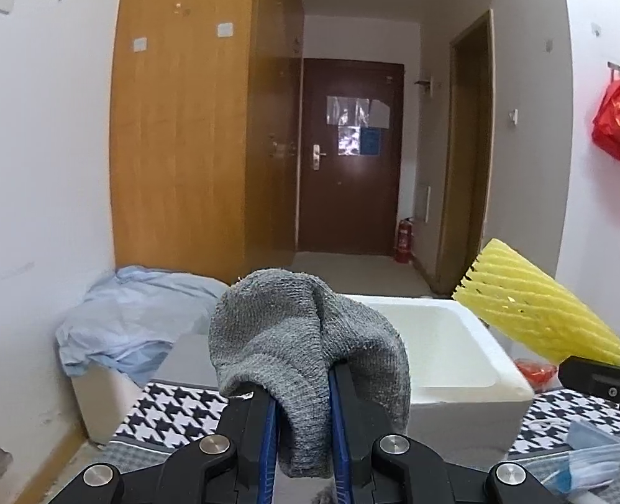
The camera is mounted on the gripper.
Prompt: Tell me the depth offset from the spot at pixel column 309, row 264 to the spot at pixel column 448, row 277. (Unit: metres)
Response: About -0.75 m

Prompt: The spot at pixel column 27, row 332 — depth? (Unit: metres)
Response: About 0.94 m

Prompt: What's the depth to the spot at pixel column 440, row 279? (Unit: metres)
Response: About 2.94 m

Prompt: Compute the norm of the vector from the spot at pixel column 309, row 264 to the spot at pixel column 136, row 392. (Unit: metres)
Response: About 2.68 m

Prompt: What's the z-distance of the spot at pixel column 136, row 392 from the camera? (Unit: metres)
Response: About 1.07 m

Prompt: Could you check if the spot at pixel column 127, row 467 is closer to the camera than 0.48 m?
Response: Yes

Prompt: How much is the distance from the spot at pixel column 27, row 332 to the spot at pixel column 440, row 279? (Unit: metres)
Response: About 2.77 m

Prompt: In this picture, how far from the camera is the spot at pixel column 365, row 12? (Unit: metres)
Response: About 3.33 m

